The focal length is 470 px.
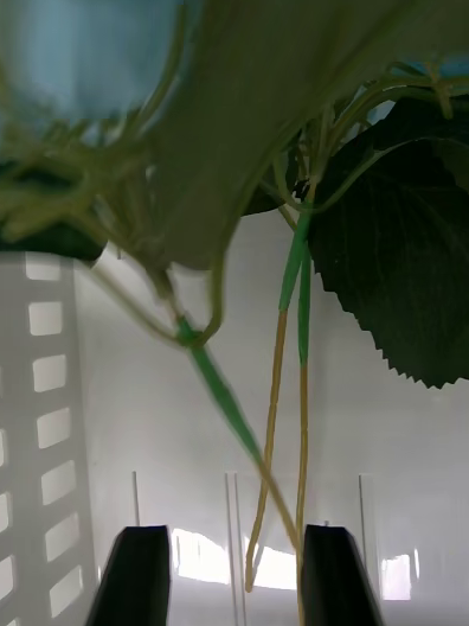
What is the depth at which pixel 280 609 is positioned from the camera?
0.693ft

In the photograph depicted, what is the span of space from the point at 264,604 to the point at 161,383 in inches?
4.41

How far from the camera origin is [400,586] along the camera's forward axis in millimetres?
197

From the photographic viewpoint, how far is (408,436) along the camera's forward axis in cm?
19.6

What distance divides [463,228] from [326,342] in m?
0.08

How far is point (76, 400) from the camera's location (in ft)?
0.76

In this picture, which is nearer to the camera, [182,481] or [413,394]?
[413,394]

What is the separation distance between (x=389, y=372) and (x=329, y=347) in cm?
2.7

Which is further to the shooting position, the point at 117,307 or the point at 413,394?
the point at 117,307

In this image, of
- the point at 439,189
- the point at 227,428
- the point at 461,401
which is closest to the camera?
the point at 439,189

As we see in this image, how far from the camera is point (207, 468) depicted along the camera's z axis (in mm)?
219

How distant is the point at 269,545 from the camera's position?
8.34 inches

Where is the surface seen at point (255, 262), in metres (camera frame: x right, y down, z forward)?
(0.009, -0.023, 0.212)

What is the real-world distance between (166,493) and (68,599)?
0.214 feet

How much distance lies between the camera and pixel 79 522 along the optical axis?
228mm

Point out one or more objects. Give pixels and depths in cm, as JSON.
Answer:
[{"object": "big leaf", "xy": [431, 272], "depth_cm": 13.5}]

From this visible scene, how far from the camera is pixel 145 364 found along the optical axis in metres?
0.23

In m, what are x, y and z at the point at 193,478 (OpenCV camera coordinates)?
(-0.019, 0.079, 0.221)
